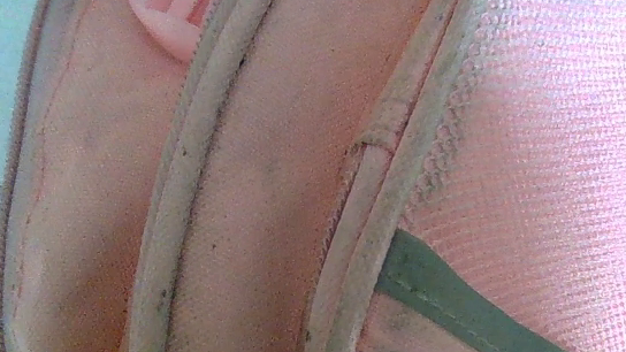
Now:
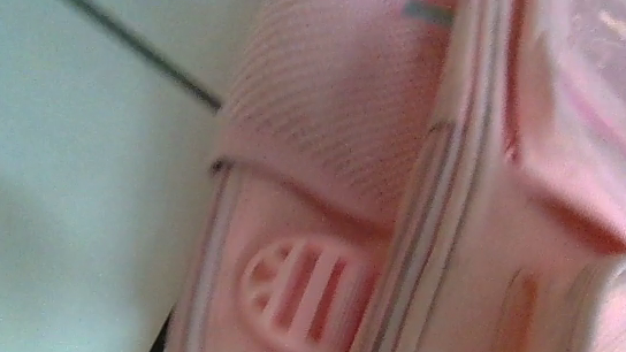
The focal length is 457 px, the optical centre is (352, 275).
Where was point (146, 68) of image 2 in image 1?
out of view
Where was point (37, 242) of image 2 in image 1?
out of view
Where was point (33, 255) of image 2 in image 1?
out of view
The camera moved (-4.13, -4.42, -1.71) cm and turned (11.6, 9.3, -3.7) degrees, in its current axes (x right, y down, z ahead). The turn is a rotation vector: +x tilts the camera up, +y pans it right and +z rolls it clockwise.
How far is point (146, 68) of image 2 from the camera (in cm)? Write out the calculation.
Same point in image 1: out of view, so can't triangulate
Depth ≈ 13.8 cm
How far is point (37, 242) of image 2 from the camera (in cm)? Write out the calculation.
Same point in image 1: out of view, so can't triangulate
Depth ≈ 12.1 cm
